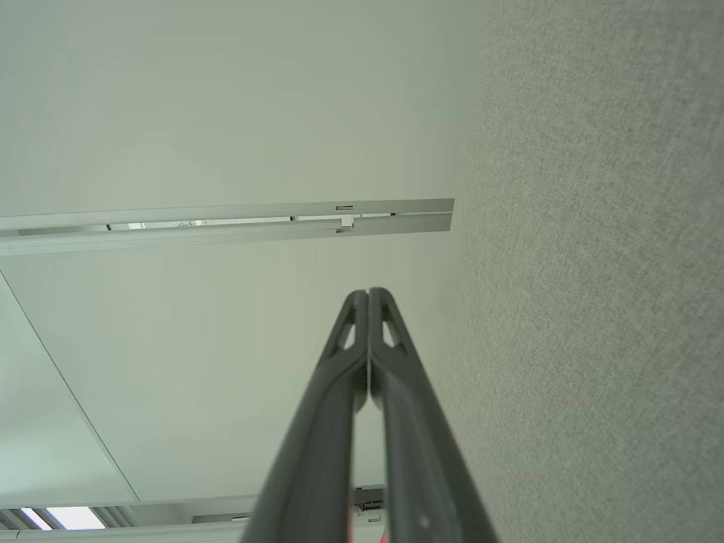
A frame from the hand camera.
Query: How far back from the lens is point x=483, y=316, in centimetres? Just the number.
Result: 32.2
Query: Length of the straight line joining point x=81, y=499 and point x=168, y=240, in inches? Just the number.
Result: 44.8
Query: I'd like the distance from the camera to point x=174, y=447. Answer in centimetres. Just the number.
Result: 115.8
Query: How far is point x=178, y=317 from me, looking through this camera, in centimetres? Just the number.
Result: 89.5
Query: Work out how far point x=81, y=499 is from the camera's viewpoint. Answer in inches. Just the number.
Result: 49.3
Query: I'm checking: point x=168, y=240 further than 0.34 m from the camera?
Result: yes
